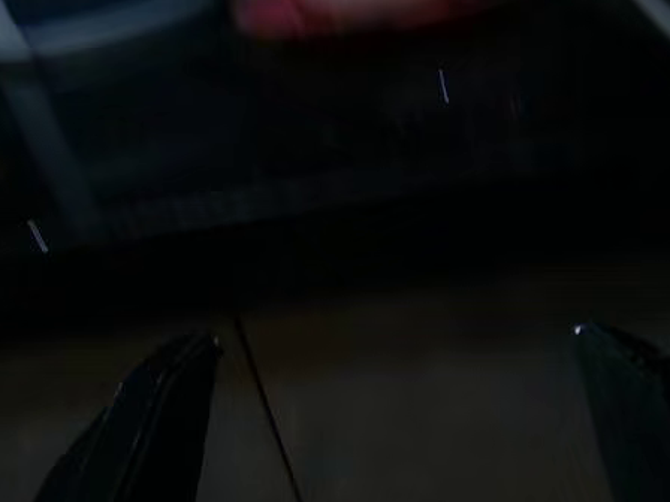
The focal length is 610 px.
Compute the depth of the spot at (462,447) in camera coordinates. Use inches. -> 12.4 inches
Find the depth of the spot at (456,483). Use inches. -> 13.0 inches
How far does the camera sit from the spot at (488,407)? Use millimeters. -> 299 millimeters
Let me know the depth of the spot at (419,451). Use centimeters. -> 31.7 centimeters
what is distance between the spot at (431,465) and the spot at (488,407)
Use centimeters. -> 5.1 centimeters
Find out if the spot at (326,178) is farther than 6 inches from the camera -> Yes
